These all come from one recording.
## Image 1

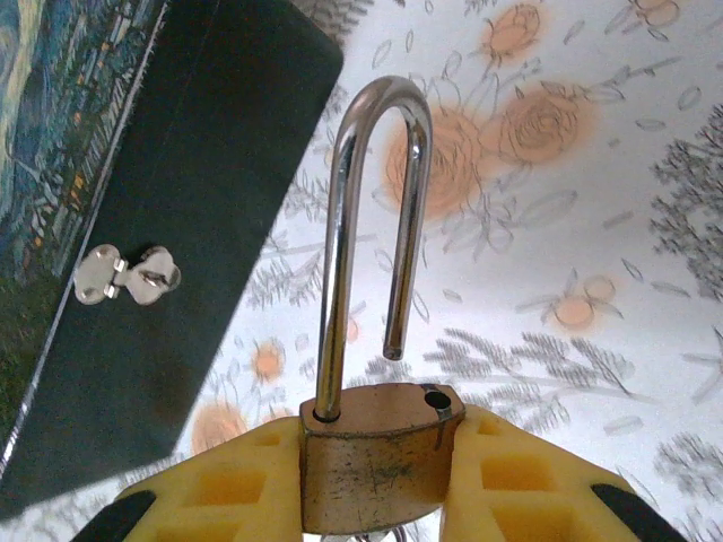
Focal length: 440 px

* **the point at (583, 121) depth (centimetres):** 15.2
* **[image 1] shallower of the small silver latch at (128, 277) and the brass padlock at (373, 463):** brass padlock
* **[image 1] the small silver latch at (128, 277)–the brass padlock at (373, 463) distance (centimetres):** 12.7
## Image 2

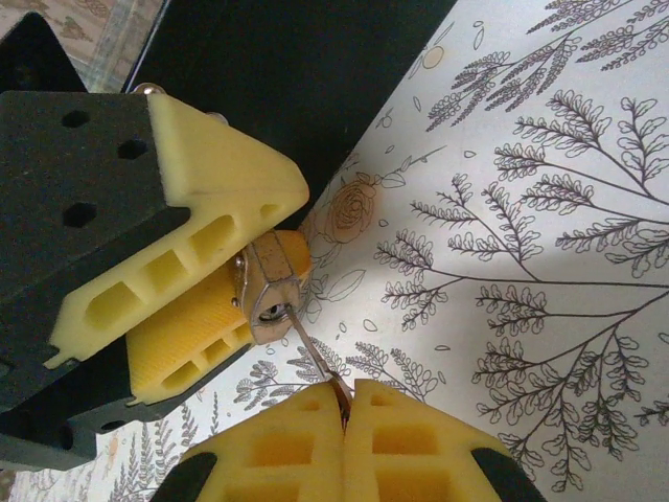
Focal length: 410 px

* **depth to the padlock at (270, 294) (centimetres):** 9.2
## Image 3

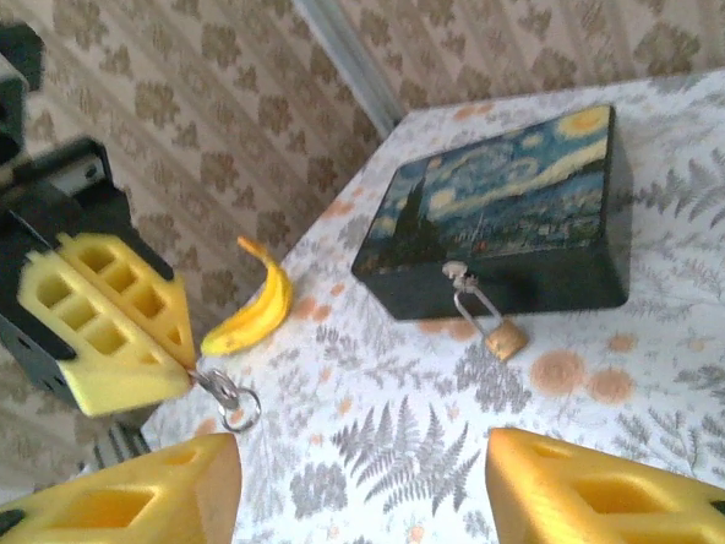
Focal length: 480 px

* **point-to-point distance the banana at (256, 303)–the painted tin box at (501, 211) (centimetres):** 38.1
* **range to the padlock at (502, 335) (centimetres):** 41.4
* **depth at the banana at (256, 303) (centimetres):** 67.1
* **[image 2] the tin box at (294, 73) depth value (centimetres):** 14.3
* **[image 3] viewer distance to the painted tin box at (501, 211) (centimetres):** 42.2
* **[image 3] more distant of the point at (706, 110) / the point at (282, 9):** point at (282, 9)
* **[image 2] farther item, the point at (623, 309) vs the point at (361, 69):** point at (361, 69)
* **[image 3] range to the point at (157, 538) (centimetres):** 5.8
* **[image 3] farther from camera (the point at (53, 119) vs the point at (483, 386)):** point at (53, 119)
